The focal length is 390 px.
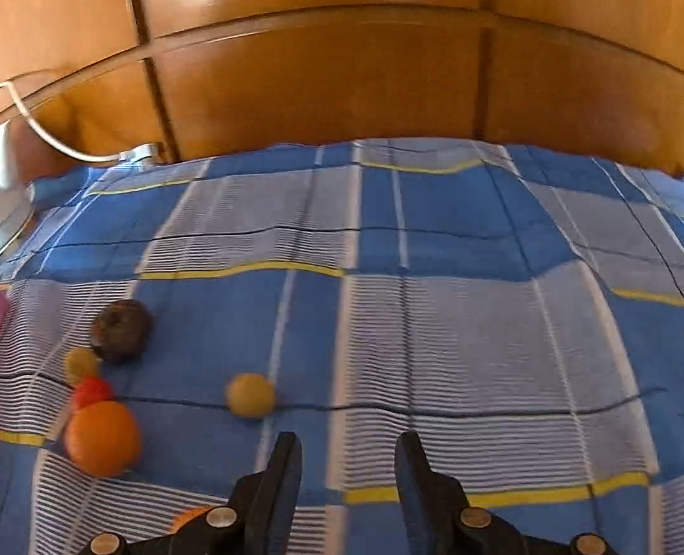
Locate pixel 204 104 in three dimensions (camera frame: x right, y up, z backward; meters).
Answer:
(-0.168, 0.220, -0.432)

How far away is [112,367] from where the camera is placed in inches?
8.74

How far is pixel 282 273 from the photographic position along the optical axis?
27.3 centimetres

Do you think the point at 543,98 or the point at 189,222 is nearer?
the point at 189,222

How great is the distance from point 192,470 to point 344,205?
0.242 meters

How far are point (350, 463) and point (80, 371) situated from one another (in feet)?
0.572

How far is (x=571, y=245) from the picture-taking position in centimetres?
25.1

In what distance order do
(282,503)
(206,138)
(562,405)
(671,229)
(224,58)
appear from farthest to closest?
1. (206,138)
2. (224,58)
3. (671,229)
4. (562,405)
5. (282,503)

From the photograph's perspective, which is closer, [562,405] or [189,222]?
[562,405]

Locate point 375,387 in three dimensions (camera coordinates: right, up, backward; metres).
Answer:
(0.018, -0.058, -0.201)

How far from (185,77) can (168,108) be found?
1.89 inches

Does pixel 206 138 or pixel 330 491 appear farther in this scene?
pixel 206 138

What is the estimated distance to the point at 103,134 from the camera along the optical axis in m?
0.444

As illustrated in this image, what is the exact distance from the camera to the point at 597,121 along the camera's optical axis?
41.1 centimetres

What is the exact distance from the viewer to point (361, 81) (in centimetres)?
41.6

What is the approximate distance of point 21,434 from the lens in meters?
0.174

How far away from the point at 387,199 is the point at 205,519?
30.4 centimetres

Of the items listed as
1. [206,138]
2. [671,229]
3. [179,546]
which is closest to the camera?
[179,546]

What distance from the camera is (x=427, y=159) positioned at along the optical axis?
397 millimetres

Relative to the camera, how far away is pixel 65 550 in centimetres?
12.3

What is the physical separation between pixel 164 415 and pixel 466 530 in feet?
0.600

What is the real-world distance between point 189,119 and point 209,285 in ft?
0.947

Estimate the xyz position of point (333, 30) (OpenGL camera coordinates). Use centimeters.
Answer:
(-1.0, 27.9, -37.4)
